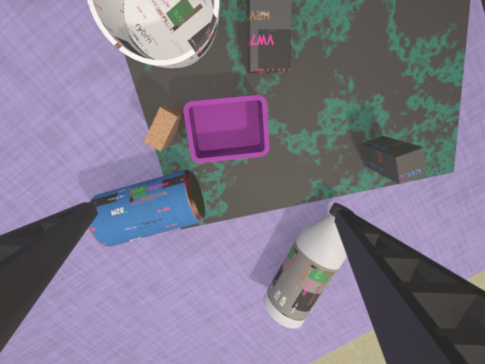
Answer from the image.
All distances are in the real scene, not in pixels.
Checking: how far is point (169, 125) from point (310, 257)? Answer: Roughly 231 mm
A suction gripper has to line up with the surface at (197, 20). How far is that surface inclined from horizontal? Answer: Roughly 0 deg
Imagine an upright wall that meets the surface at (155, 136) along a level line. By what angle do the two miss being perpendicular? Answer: Roughly 0 deg
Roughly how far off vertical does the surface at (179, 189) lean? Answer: Roughly 50 deg
